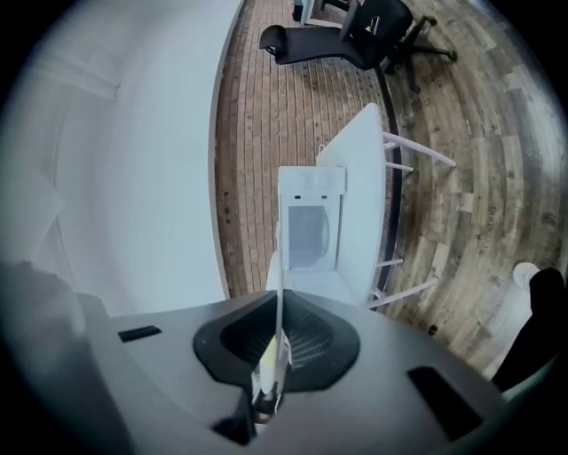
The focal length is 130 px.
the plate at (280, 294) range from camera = 10 centimeters
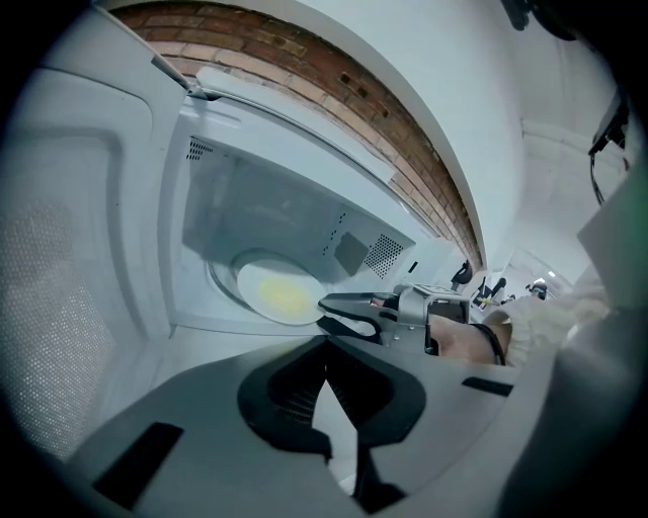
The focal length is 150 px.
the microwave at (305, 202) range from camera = 37 centimeters
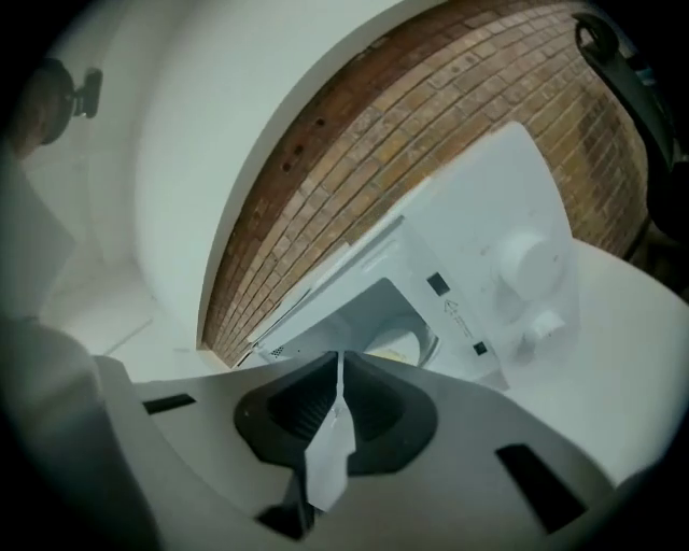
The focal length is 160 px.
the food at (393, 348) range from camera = 32 centimeters
